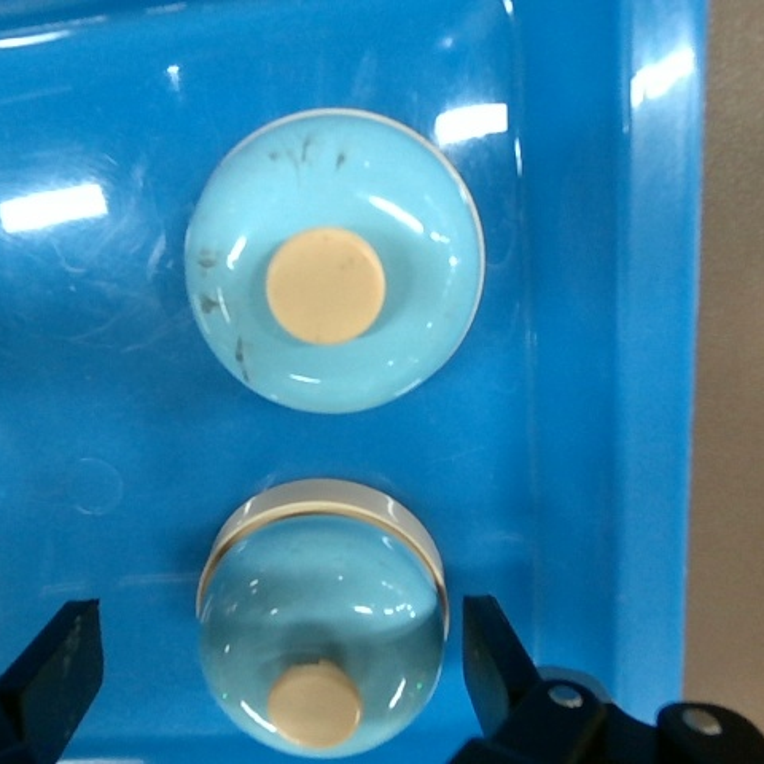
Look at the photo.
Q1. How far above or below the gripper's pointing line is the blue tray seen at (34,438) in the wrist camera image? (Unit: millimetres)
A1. Looks like 46 mm up.

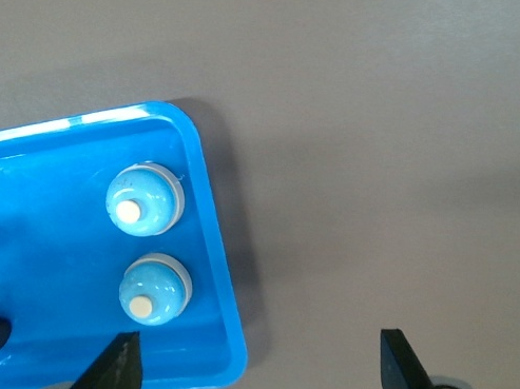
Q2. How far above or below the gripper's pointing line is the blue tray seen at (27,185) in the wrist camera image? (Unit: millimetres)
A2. Looks like 39 mm up.

